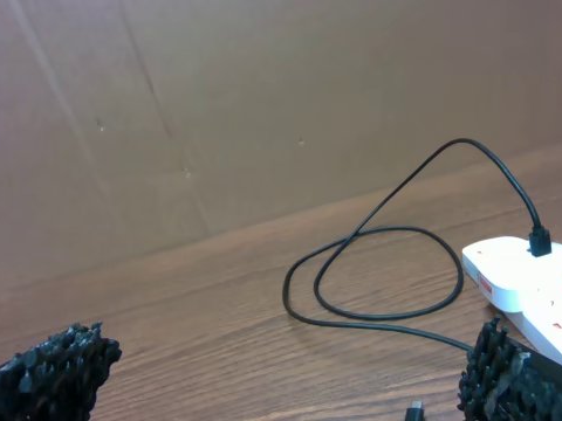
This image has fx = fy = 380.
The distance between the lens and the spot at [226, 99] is twenty-three inches.
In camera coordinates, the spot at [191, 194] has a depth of twenty-five inches.
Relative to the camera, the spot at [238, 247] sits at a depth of twenty-three inches.
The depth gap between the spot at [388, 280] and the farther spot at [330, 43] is five inches.
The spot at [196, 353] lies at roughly sixteen inches from the camera.
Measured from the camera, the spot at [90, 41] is twenty-one inches away.
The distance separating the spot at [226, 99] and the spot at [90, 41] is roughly eight inches.
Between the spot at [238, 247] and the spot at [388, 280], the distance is ten inches.
